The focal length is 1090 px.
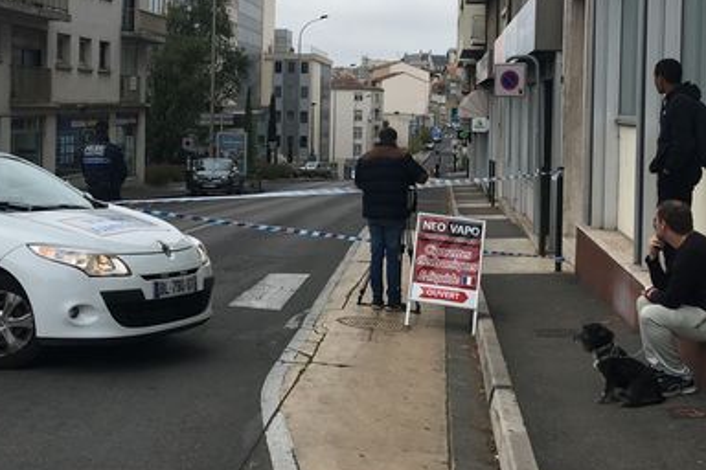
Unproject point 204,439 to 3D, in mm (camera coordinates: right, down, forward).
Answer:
(-831, 1150, 6105)

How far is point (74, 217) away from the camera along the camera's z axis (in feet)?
26.3

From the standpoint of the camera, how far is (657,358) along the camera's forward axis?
6.70 m

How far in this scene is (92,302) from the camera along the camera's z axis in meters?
7.39

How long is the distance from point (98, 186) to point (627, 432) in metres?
11.2

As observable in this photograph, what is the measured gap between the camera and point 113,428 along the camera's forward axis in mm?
6260

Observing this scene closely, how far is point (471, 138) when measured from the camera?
2229 inches

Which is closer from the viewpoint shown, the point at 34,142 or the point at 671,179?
the point at 671,179

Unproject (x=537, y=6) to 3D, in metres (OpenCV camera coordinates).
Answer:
(2.73, -3.39, 16.28)

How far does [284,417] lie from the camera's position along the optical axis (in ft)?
21.9

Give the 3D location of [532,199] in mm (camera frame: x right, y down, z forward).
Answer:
(3259, -651, 20002)

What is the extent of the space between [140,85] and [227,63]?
13.9 metres

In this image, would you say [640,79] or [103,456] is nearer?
[103,456]

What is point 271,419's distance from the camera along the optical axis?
662 centimetres

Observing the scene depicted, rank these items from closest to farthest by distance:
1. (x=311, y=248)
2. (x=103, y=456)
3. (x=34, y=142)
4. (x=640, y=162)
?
(x=103, y=456)
(x=640, y=162)
(x=311, y=248)
(x=34, y=142)

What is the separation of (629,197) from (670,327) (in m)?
4.65

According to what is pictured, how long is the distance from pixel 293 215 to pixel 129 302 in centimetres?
1990

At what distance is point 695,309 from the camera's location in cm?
653

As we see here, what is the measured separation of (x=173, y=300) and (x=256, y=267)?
663cm

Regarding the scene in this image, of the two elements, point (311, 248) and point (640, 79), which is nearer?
point (640, 79)

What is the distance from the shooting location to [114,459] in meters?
5.67

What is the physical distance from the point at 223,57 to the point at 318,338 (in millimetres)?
55339

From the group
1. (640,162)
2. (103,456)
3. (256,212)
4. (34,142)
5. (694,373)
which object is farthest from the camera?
(34,142)
